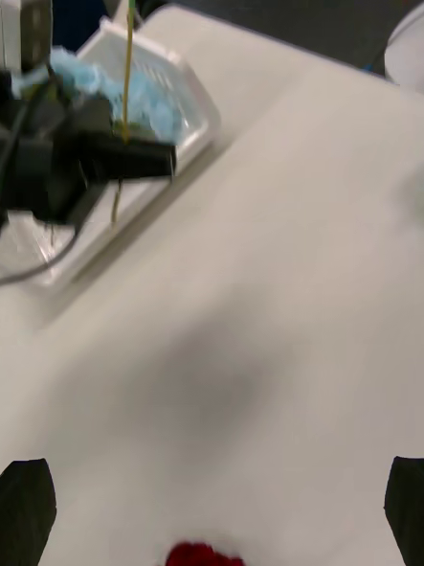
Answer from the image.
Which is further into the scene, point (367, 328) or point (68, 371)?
point (68, 371)

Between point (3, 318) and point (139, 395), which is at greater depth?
point (3, 318)

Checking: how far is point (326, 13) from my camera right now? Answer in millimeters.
around 1842 millimetres

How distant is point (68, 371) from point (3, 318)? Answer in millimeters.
around 199 millimetres

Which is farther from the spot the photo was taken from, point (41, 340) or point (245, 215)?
point (41, 340)

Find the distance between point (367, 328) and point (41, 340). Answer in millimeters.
around 450 millimetres

